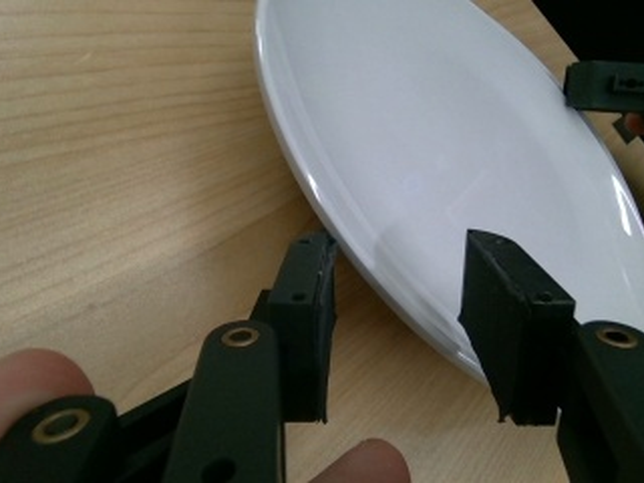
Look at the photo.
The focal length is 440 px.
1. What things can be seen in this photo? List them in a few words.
White plate, wooden surface, black gripper parts, fingertips
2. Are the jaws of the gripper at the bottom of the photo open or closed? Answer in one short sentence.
The gripper is open.
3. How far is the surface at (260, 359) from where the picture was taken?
0.06 meters
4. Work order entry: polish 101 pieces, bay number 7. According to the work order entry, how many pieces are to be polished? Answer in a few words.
101 pieces
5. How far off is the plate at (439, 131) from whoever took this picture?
0.19 meters
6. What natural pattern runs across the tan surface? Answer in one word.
Woodgrain
